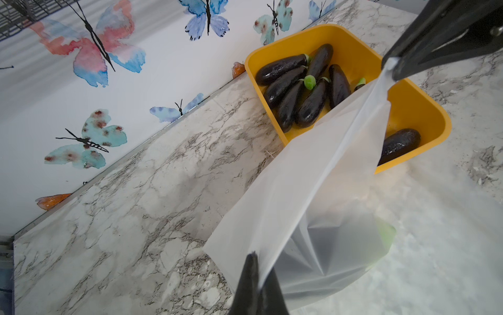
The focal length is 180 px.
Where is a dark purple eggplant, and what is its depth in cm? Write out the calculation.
Position in the image: (339, 92)
Opposite edges: (330, 86), (349, 86)
Span in pixels = 349 − 330 = 19 px
Actual span ≈ 3.9 cm
Depth = focal length × actual span / span in pixels = 180 × 3.9 / 19 = 36.9 cm
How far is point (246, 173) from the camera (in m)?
0.356
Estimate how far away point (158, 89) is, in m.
0.403
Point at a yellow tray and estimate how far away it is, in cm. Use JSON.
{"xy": [418, 113], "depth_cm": 30.8}
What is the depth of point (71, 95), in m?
0.319
